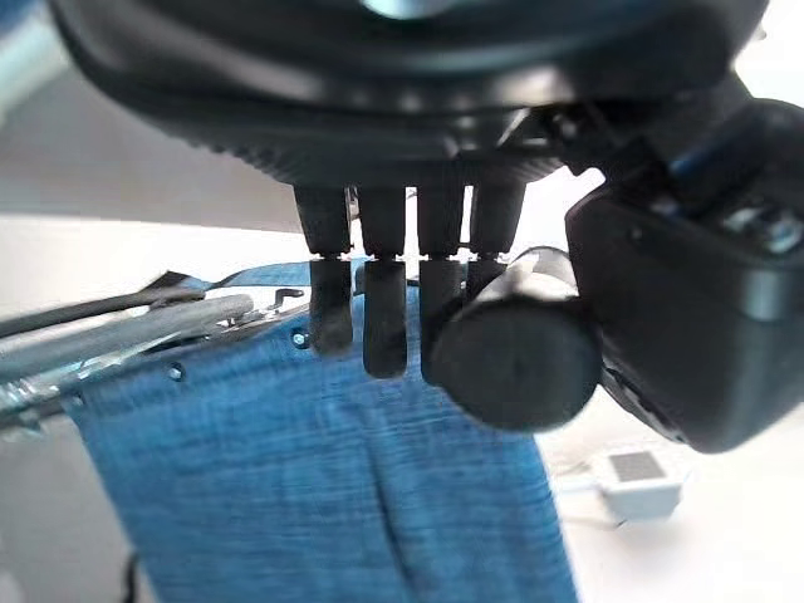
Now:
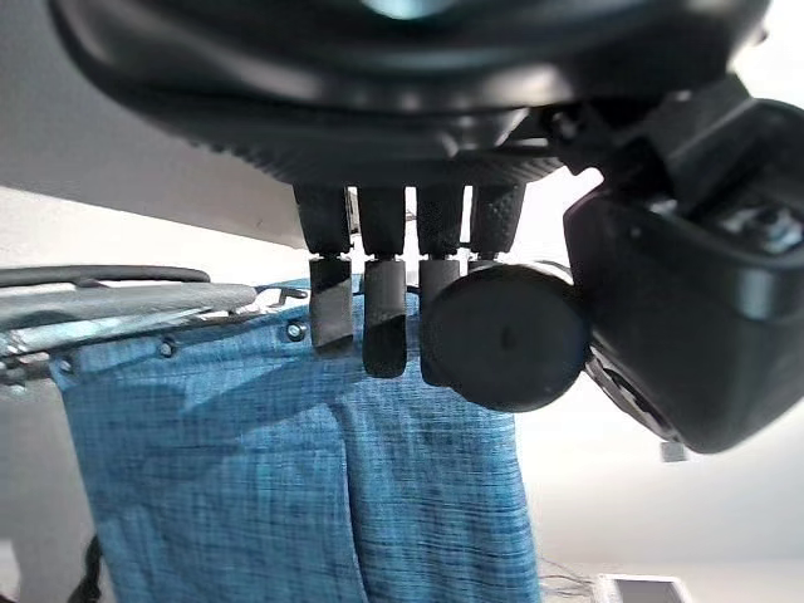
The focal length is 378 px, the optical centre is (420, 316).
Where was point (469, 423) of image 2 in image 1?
hidden
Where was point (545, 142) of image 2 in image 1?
on the gripper
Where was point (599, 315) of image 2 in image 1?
on the gripper
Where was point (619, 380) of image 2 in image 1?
on the gripper
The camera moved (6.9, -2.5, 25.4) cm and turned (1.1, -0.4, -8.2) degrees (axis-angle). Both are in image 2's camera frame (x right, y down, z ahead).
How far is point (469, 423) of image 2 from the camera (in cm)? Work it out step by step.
Match in image 1: hidden, so can't triangulate
Estimated depth ~ 17.9 cm
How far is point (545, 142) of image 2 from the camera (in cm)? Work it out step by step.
Match in image 1: it moves with the camera, so can't triangulate
Estimated depth ~ 7.3 cm
